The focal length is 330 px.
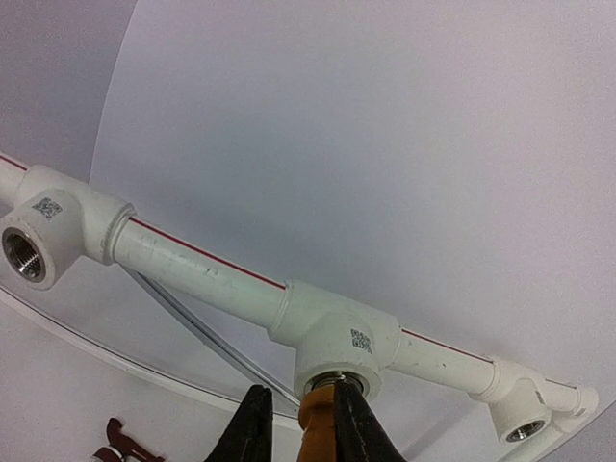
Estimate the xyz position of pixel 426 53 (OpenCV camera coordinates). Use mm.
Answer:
(159, -227, 360)

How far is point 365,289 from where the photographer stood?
18.77 inches

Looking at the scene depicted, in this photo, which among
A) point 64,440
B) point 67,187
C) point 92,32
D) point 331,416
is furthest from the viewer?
point 92,32

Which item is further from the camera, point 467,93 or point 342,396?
point 467,93

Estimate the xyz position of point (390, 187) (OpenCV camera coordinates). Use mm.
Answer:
(117, -59, 426)

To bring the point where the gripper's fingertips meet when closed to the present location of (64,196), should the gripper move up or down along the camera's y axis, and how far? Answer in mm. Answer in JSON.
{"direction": "up", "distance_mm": 68}

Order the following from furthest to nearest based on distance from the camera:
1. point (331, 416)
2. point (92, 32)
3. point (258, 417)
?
point (92, 32), point (331, 416), point (258, 417)

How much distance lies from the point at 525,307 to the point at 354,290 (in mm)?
254

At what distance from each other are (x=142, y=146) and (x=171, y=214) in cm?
15.3

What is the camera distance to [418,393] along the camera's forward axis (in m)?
0.484

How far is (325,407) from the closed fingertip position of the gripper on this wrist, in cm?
1.1

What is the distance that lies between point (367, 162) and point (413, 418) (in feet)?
1.445

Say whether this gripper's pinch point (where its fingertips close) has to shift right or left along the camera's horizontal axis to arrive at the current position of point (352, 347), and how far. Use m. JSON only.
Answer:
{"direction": "right", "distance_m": 0.019}

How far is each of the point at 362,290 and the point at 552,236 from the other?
0.930 ft

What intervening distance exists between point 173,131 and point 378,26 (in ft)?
1.282

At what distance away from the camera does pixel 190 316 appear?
0.625 meters

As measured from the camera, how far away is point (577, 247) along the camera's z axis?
1.091ft

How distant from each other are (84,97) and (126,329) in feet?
1.635

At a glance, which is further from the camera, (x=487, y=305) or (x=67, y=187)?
(x=487, y=305)

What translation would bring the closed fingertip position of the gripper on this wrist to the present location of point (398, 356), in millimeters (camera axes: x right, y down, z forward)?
(47, 12, 63)

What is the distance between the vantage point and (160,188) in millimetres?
602

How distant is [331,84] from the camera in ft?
1.385

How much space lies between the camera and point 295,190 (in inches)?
19.08

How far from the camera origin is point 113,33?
53.8cm

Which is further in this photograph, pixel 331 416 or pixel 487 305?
pixel 487 305

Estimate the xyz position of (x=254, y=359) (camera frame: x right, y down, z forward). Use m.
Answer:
(-0.090, 0.243, 0.598)

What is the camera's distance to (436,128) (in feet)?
1.252
